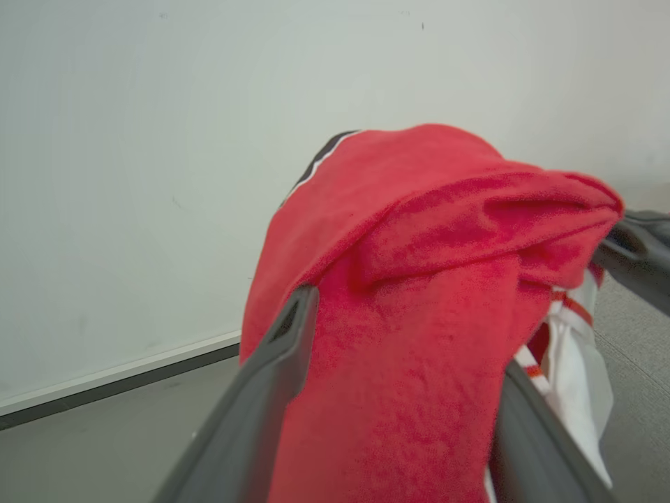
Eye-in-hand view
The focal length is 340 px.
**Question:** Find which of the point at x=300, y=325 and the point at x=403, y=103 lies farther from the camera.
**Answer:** Of the pair the point at x=300, y=325 and the point at x=403, y=103, the one farther out is the point at x=403, y=103.

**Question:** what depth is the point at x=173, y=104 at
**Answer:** The point at x=173, y=104 has a depth from the camera of 48.5 centimeters.

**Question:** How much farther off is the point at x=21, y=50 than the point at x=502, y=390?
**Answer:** The depth of the point at x=21, y=50 exceeds that of the point at x=502, y=390 by 33.7 centimeters.

